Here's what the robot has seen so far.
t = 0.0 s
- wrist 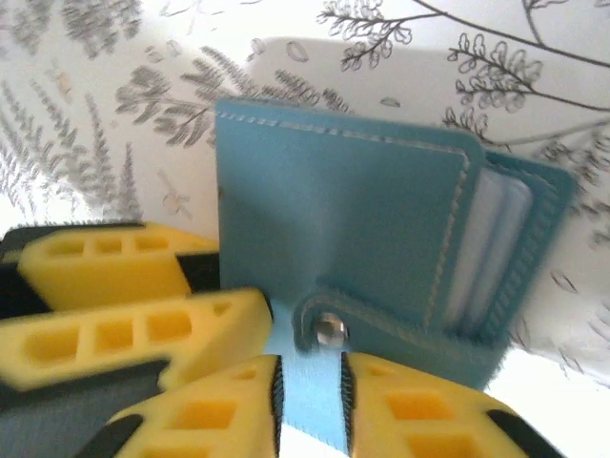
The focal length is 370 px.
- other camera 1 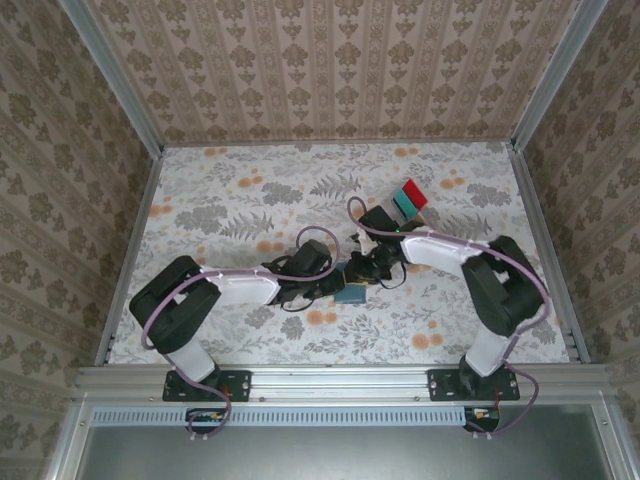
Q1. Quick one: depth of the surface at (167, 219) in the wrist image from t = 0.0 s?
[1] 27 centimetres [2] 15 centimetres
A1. [2]

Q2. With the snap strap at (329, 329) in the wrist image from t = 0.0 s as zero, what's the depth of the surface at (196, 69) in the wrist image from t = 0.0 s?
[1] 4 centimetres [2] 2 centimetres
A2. [2]

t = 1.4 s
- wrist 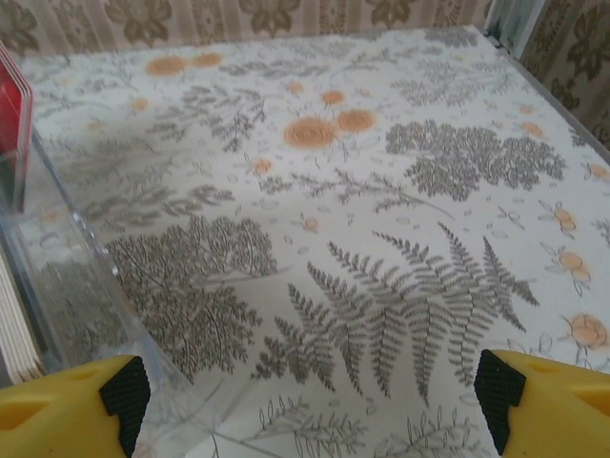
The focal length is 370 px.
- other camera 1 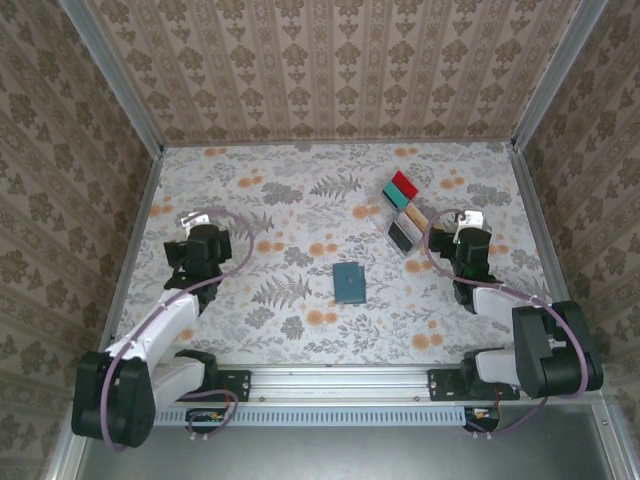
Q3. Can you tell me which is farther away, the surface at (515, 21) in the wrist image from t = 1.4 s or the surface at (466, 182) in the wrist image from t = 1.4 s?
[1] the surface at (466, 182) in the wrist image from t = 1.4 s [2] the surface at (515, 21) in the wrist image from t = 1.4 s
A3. [2]

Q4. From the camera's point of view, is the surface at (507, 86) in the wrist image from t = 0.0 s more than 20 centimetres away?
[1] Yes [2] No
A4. [2]

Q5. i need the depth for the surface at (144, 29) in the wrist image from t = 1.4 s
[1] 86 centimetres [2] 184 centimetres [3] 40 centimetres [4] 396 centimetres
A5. [3]

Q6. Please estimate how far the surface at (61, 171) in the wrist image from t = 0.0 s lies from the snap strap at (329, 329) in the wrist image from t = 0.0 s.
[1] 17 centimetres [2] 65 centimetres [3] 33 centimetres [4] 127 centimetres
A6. [1]

